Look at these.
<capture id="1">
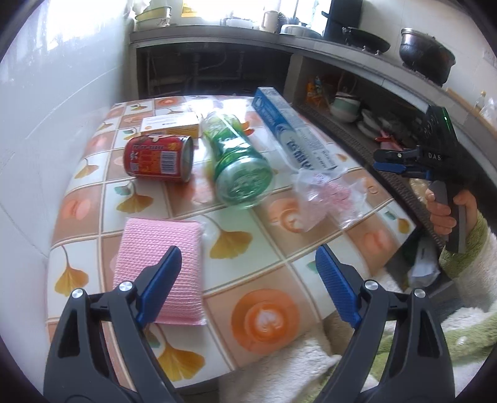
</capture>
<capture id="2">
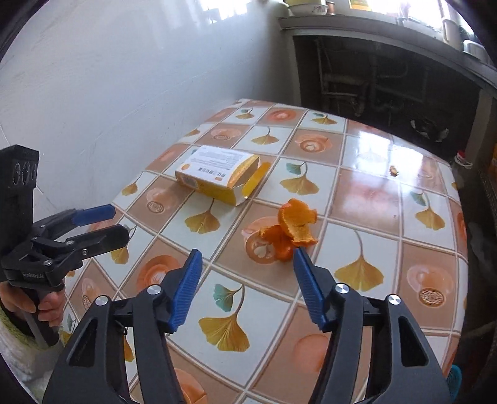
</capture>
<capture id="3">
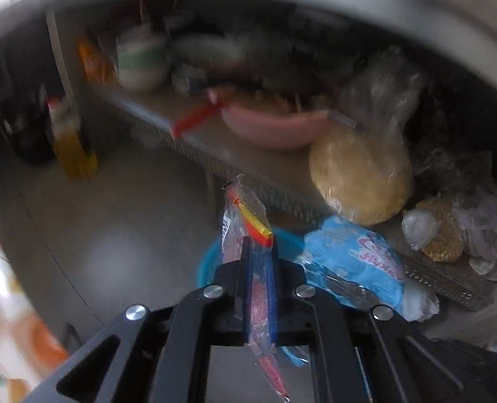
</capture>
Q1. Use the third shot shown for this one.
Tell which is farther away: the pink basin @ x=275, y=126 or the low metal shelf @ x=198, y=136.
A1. The low metal shelf.

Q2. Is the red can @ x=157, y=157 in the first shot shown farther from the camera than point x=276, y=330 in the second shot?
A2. Yep.

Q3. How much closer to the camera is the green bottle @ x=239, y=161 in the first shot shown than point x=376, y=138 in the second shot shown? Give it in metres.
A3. 0.081 m.

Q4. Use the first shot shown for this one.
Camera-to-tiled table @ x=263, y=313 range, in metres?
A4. 0.160 m.

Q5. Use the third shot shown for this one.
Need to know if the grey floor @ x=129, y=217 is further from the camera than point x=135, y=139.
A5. Nope.

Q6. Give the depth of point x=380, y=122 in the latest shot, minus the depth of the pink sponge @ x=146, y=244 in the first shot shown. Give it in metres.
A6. 0.159 m.

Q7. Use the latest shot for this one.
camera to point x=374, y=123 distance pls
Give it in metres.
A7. 0.324 m.

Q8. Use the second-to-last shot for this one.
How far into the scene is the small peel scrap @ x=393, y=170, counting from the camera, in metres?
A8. 0.233 m.

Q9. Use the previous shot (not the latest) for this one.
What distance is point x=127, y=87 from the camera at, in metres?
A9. 0.276 m.

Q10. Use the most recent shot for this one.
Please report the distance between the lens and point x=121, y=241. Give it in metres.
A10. 0.715 m.

